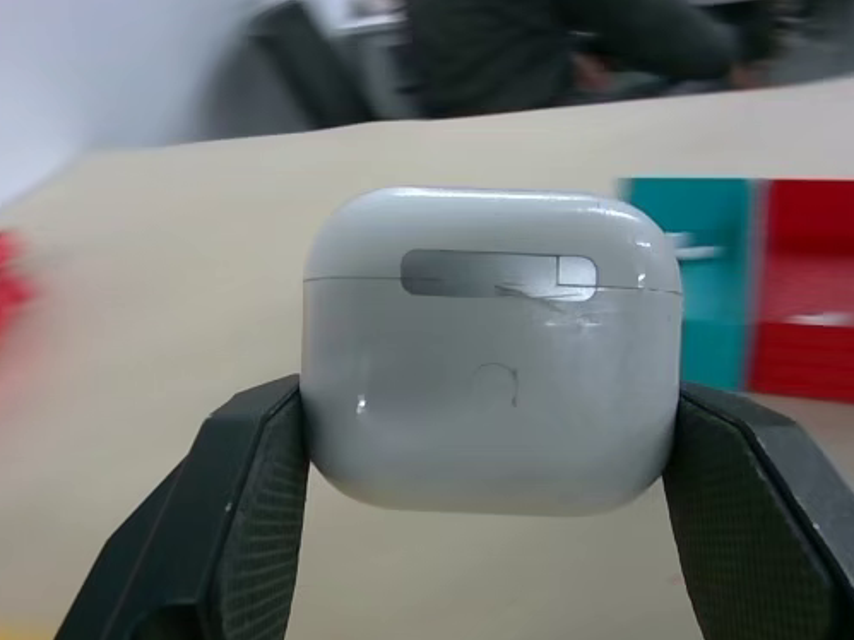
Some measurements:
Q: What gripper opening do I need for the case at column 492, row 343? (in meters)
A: The case at column 492, row 343 is approximately 0.052 meters in width.
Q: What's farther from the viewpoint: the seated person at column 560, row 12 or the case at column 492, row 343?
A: Measured from the camera, the farther of the seated person at column 560, row 12 and the case at column 492, row 343 is the seated person.
